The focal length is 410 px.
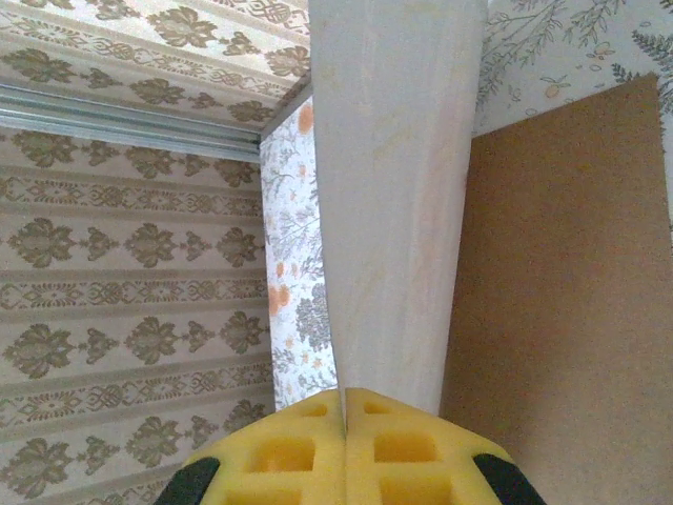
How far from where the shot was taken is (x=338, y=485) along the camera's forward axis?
5.6 cm

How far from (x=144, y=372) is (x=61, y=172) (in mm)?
305

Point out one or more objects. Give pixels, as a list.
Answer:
- cream reverse (394,189)

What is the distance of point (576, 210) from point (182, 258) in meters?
0.553

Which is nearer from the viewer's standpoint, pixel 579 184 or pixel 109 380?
pixel 579 184

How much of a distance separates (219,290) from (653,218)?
0.581 meters

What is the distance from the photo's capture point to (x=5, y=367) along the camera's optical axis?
0.499 meters

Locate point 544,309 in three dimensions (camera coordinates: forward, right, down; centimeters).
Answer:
(27.0, 13.5, 3.8)

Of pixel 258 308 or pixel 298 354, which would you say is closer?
pixel 298 354

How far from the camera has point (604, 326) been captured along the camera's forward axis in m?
0.239

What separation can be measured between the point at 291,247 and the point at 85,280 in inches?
11.35

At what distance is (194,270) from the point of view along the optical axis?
0.648m

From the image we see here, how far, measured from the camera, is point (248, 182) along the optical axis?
0.726m

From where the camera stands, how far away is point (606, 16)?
0.242 metres

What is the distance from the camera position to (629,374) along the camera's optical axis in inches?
8.97

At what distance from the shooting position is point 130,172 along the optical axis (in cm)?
61.8

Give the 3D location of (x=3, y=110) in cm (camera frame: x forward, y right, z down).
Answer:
(51.7, -42.8, -18.0)

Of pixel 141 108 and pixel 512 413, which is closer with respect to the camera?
pixel 512 413
